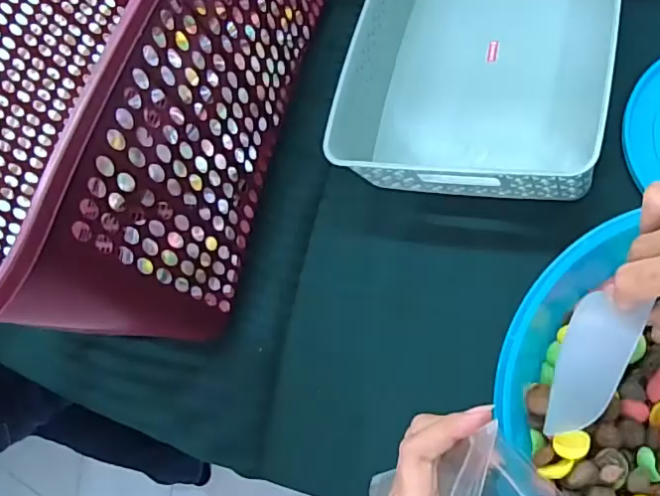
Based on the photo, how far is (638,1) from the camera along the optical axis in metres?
0.512

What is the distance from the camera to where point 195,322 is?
0.582 meters

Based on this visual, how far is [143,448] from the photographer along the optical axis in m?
1.243

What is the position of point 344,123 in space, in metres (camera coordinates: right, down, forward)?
(0.009, -0.108, 0.529)

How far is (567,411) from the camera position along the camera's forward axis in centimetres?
26.9

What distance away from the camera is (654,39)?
490 millimetres

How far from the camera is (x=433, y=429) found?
0.814 feet

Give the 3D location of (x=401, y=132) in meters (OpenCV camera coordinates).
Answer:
(0.065, -0.109, 0.572)

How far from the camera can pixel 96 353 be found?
694 mm

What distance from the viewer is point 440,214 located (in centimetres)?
53.6

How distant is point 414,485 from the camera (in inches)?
9.57
